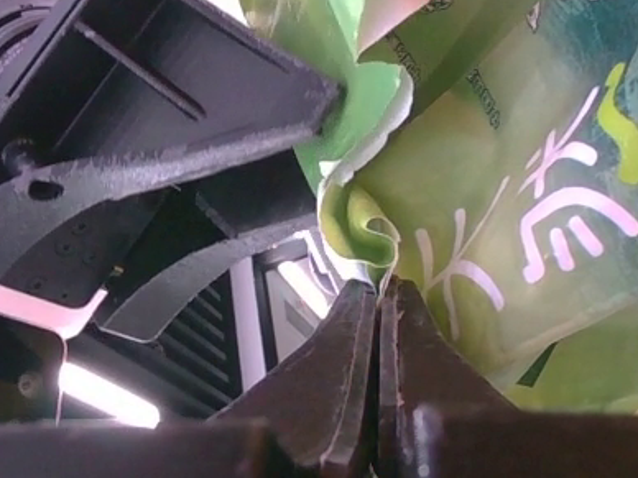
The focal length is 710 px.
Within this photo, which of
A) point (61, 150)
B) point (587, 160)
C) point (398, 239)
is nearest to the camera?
point (587, 160)

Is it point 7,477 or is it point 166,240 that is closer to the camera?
point 7,477

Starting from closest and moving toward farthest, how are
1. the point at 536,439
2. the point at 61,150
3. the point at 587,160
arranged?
1. the point at 536,439
2. the point at 587,160
3. the point at 61,150

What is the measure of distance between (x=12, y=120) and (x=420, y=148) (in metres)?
0.111

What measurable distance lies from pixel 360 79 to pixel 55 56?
9.1 centimetres

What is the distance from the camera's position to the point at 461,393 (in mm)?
84

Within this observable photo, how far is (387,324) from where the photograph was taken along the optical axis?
112mm

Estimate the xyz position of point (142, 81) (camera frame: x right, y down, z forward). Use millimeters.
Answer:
(-44, -40, 180)

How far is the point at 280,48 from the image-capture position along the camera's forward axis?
15.2 centimetres

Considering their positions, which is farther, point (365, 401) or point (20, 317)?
point (20, 317)

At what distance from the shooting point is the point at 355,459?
6.5 centimetres

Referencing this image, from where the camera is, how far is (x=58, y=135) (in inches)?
7.69

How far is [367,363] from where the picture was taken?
97mm

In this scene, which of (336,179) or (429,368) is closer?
(429,368)

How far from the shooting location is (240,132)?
15.5cm

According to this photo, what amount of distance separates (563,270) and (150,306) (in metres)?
0.152

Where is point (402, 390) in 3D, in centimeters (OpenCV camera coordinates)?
(1.0, 1.8, 8.5)

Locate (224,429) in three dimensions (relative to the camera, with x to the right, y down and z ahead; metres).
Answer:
(-0.005, 0.009, 0.036)

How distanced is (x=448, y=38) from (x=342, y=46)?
0.021 metres

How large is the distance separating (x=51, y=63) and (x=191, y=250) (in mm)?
66

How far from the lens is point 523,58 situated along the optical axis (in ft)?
0.429

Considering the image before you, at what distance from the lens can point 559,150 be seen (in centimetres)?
12.2

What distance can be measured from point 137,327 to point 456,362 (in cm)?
16.8
